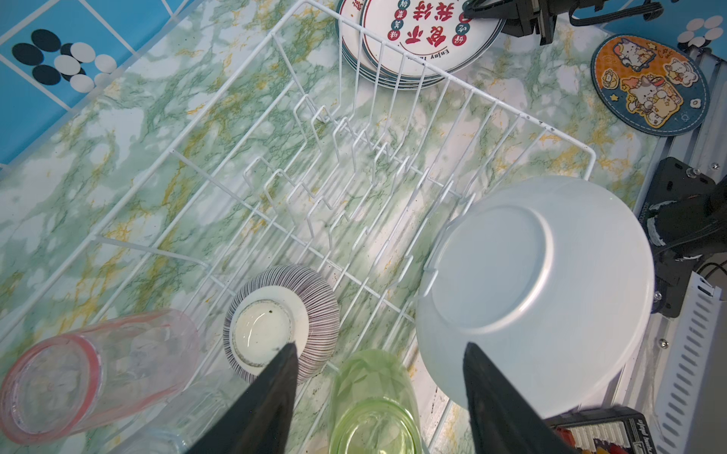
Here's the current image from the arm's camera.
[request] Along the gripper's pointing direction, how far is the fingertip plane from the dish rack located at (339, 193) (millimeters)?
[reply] around 250 mm
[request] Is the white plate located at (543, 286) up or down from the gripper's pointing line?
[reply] down
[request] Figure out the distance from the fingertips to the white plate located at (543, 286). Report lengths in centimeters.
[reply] around 13.0 cm
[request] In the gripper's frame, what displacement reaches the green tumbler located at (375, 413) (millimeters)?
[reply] left 2 mm, down 109 mm, forward 37 mm
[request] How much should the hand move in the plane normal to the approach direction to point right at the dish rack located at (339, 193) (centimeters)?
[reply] left 4.9 cm, down 4.4 cm
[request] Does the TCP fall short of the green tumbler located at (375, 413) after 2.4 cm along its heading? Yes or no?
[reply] yes
